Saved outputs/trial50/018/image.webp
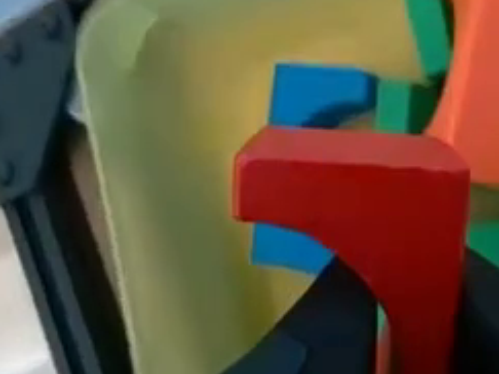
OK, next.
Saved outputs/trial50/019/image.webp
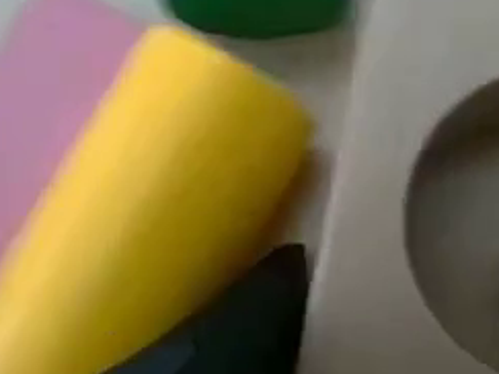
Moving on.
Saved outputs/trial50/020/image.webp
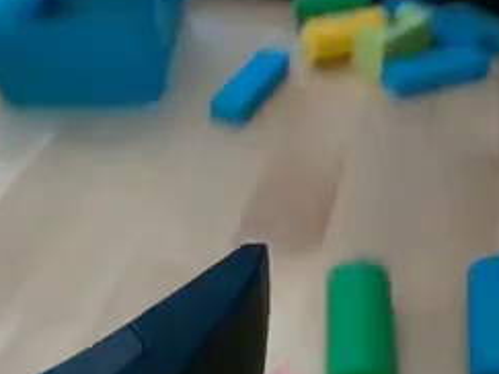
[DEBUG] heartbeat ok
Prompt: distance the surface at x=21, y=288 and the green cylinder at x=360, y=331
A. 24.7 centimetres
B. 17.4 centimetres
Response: B

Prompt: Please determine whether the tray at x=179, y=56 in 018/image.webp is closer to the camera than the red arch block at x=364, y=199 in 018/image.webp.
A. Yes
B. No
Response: B

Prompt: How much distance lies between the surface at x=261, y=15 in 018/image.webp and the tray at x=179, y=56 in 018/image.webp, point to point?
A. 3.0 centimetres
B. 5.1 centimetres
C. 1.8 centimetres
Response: A

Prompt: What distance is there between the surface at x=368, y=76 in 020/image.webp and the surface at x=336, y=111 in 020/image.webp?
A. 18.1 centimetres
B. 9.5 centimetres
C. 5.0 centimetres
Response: C

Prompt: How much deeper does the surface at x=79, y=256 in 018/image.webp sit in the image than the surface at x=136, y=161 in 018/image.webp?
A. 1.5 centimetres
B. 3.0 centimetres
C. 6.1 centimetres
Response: C

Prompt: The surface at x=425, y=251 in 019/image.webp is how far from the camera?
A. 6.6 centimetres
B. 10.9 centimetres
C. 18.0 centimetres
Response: B

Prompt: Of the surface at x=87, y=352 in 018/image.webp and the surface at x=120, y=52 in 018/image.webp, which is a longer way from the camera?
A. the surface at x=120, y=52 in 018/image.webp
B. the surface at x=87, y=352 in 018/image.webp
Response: B

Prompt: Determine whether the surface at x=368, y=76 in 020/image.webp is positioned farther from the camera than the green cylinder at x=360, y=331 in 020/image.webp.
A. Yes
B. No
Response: A

